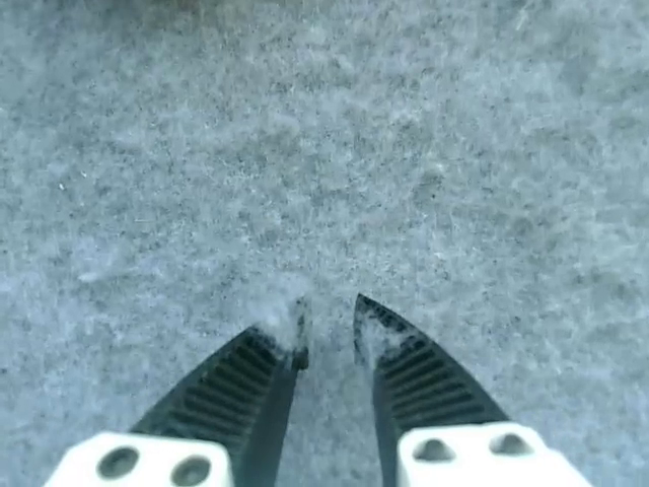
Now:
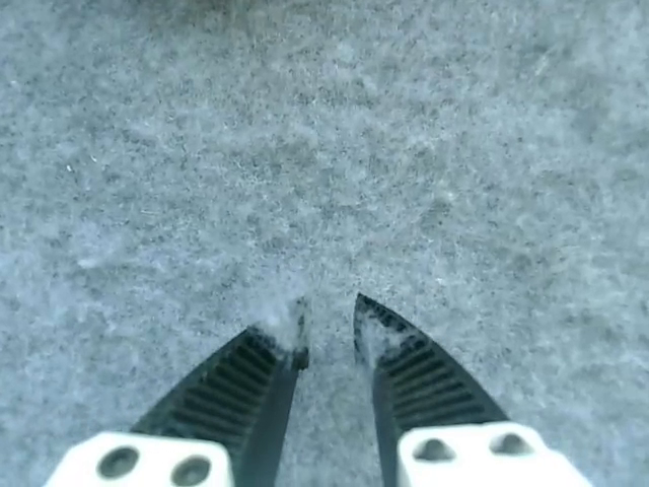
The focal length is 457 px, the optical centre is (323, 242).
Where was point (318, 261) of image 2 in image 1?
[314, 249]
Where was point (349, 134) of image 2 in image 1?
[330, 117]
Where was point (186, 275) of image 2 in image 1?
[185, 278]
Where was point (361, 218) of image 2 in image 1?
[352, 201]
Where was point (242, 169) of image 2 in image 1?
[228, 167]
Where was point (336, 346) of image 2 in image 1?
[341, 332]
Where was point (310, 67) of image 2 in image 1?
[284, 54]
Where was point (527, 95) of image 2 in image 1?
[510, 53]
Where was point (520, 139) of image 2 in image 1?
[507, 99]
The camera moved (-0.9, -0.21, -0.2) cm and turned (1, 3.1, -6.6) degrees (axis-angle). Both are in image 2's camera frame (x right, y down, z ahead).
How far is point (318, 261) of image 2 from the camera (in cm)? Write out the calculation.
Same point in image 1: (314, 249)
Lens distortion: small
Without the rotation = (314, 249) rotated by (-1, -3.1, 6.6) degrees = (288, 254)
Shift in x = 288 - 318 = -30 px
Pixels from centre = 288 - 323 = -35 px
Depth = (focal length * move right - pixels from centre * move ahead) / shift = (457 * (-0.9) - (-35) * (-0.2)) / (-30) = (-411.3 - 7) / (-30) = -418.3 / (-30) = 13.9 cm
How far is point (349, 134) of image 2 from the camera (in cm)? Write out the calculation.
Same point in image 1: (330, 117)
Lens distortion: small
Without the rotation = (330, 117) rotated by (-1, -3.1, 6.6) degrees = (319, 126)
Shift in x = 319 - 349 = -30 px
Pixels from centre = 319 - 323 = -4 px
Depth = (focal length * move right - pixels from centre * move ahead) / shift = (457 * (-0.9) - (-4) * (-0.2)) / (-30) = (-411.3 - 0.8) / (-30) = -412.1 / (-30) = 13.7 cm
